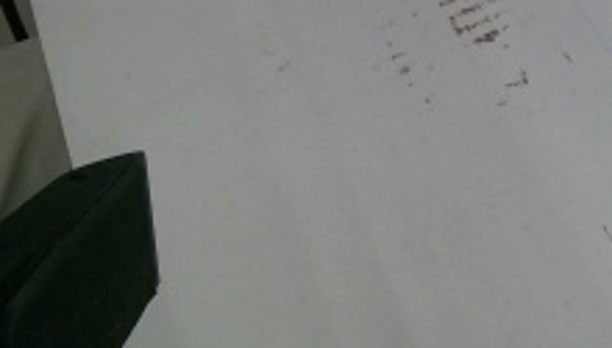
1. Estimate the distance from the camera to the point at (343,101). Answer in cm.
33.1 centimetres
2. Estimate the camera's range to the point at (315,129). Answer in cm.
32.6 centimetres
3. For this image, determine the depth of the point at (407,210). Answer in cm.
30.5 centimetres
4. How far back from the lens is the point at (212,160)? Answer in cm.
32.4 centimetres
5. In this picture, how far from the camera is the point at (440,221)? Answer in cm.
30.2 centimetres
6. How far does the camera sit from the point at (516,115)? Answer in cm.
32.1 centimetres
